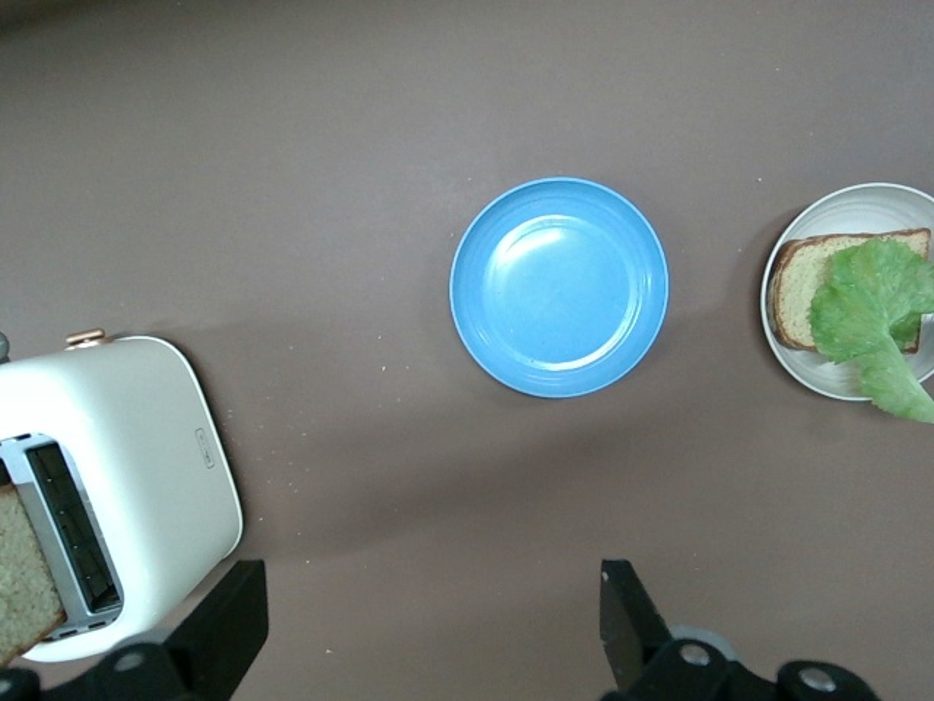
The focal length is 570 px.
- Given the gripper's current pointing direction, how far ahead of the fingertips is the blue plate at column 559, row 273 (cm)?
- 37 centimetres in the pointing direction.
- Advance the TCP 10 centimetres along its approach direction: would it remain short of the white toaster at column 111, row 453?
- yes
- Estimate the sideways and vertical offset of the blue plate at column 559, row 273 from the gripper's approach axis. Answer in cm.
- To line the gripper up with the blue plate at column 559, row 273 in its own frame, it should move 9 centimetres to the right and 11 centimetres up.
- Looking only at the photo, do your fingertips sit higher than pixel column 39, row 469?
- No.
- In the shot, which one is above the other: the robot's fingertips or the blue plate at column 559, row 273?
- The blue plate at column 559, row 273 appears above the robot's fingertips in the shot.
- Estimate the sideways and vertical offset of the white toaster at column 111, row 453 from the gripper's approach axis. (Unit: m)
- Go 0.25 metres to the left and 0.03 metres down.
